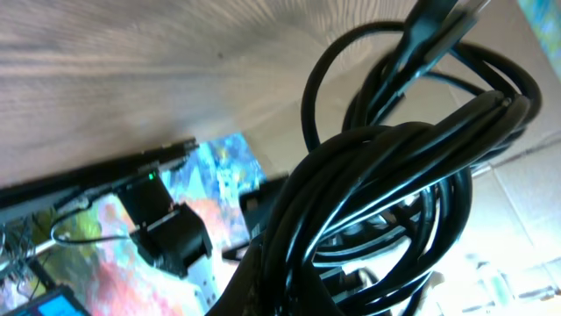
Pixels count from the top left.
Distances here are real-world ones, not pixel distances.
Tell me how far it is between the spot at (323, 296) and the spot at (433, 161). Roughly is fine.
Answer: 6 centimeters
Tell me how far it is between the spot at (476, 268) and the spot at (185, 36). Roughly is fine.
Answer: 103 centimeters
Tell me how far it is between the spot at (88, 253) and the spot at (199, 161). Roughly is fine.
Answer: 79 centimeters
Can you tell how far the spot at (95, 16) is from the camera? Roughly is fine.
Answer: 12 centimeters
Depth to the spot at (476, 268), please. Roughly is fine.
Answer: 86 centimeters
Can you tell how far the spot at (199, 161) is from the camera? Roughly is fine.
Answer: 106 centimeters
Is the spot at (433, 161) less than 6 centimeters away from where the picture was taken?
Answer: No
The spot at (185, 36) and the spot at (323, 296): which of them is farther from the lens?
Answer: The spot at (185, 36)
